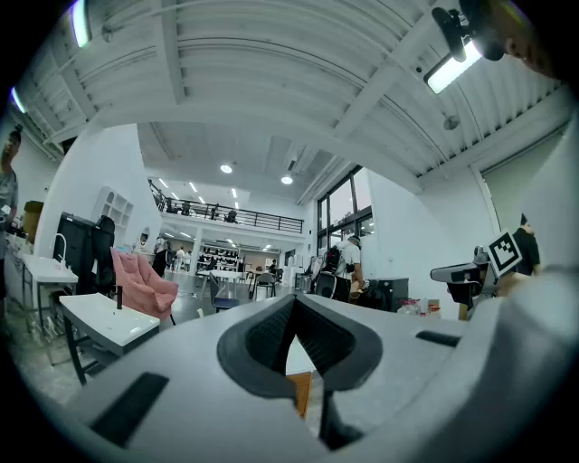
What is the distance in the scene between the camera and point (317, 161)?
5373 mm

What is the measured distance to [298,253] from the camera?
7.36 meters

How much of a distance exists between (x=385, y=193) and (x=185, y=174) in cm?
854.4

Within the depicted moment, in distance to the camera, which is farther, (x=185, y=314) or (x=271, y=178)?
(x=271, y=178)

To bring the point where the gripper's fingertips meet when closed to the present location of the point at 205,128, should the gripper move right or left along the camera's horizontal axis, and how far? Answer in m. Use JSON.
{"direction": "left", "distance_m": 3.301}

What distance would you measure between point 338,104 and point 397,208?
2336mm

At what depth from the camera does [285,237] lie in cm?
677.2

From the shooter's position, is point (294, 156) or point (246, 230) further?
point (246, 230)

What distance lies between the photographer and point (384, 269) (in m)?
2.52

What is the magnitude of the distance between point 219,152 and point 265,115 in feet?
18.20

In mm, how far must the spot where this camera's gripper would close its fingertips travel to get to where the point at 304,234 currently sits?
6976

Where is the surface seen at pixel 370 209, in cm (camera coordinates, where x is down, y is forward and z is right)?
(-51.4, 341.6, 217.9)

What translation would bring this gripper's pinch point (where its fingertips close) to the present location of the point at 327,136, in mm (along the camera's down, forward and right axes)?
(-1044, 1168, 379)

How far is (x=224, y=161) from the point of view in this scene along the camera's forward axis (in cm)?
569.1

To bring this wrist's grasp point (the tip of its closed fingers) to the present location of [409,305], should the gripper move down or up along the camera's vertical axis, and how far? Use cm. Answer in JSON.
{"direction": "down", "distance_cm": 108.8}

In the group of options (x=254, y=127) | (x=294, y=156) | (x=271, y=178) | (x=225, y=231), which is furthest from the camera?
(x=271, y=178)

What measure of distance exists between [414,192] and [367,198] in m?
1.73

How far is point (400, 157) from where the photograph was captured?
157.9 cm

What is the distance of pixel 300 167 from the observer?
5443mm

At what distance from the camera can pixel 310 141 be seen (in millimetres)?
1350

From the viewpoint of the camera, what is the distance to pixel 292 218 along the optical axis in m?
7.32

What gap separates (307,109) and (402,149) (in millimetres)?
1399

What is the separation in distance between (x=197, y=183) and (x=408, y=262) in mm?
8611

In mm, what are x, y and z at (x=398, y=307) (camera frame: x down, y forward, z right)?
(1189, 1536, 1593)

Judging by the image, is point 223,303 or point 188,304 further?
point 188,304

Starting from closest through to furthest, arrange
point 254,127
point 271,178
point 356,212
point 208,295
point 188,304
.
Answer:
point 254,127 → point 188,304 → point 208,295 → point 356,212 → point 271,178

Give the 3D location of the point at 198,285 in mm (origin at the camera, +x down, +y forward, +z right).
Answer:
(1852, 3709, -2978)
